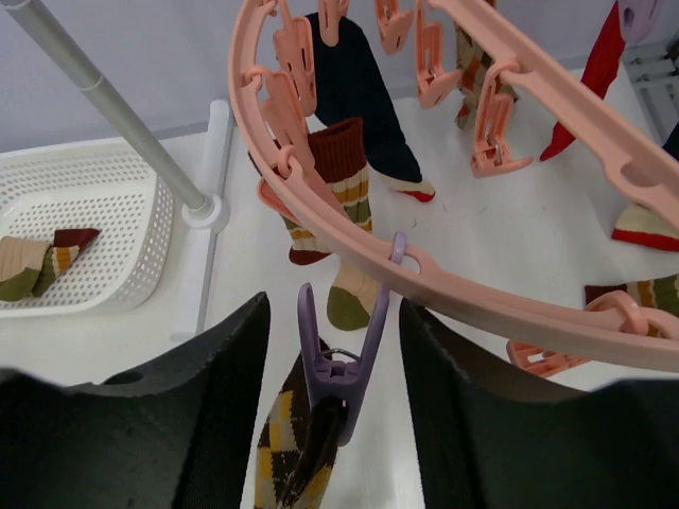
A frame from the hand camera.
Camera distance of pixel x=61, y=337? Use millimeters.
542 mm
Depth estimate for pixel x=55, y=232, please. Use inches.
23.4 in
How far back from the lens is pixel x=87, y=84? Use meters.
0.330 m
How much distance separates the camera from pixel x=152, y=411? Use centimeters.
4.9 cm
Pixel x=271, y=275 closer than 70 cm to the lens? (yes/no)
Yes
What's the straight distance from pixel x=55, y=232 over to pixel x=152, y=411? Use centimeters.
67.3 cm
